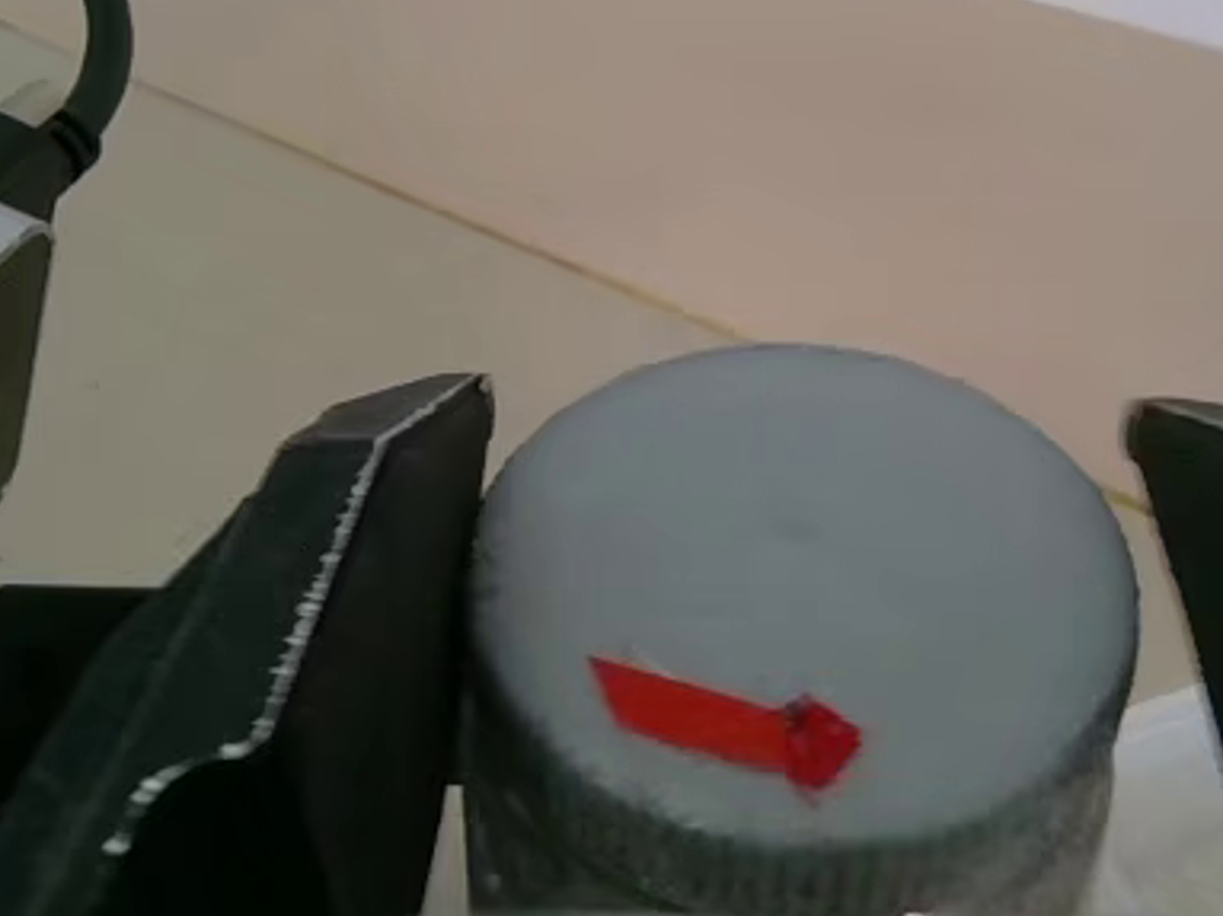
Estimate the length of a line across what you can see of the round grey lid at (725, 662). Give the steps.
True span ~ 4.1 cm
Endpoints: (471, 616), (1115, 734)
Span in pixels = sqrt((1115 - 471)**2 + (734 - 616)**2) = 655 px
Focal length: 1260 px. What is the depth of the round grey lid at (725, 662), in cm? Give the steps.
Distance from the camera = focal length * true span / span in pixels = 1260 * 4.1 / 655 = 7.9 cm
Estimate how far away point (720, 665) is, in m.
0.076
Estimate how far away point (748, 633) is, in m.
0.078
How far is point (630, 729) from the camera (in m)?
0.072
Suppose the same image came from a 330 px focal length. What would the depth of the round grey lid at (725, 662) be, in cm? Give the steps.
Distance from the camera = focal length * true span / span in pixels = 330 * 4.1 / 655 = 2.1 cm
